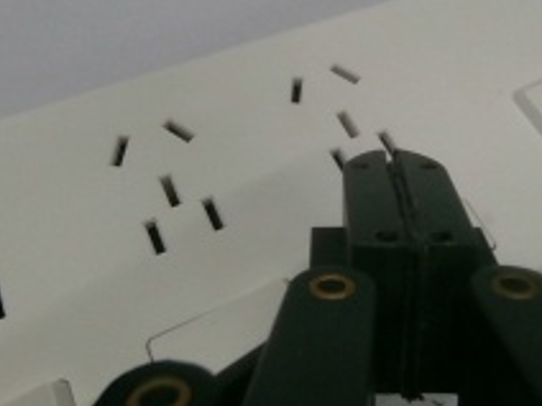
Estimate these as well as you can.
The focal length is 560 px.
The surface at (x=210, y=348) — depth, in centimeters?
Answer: 10.8 cm.
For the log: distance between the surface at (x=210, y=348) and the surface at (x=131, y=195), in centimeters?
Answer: 3.8 cm.
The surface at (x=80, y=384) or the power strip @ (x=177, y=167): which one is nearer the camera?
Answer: The surface at (x=80, y=384).
